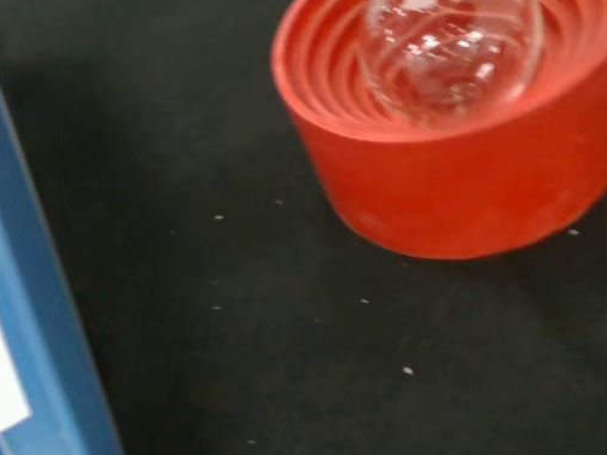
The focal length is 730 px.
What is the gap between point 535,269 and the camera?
0.20 m

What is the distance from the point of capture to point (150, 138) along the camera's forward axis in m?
0.28

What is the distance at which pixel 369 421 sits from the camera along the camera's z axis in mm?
184

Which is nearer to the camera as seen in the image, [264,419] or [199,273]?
[264,419]

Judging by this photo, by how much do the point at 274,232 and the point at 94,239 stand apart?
6.7cm

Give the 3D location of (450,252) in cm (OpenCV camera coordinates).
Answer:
(4.1, 0.7, 20.4)

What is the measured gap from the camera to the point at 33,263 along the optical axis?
0.643 feet

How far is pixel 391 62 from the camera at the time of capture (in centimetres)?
19.8

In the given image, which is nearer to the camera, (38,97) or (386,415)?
(386,415)

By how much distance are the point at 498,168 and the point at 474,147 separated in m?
0.01

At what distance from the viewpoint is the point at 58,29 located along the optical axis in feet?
1.16

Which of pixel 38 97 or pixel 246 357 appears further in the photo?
pixel 38 97

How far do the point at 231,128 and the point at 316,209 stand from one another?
5.7 cm

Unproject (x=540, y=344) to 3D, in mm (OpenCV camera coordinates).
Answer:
(59, 29, 184)

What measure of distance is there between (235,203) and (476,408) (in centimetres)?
10.7

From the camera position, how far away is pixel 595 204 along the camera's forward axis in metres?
0.20

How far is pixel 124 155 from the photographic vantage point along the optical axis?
280 millimetres
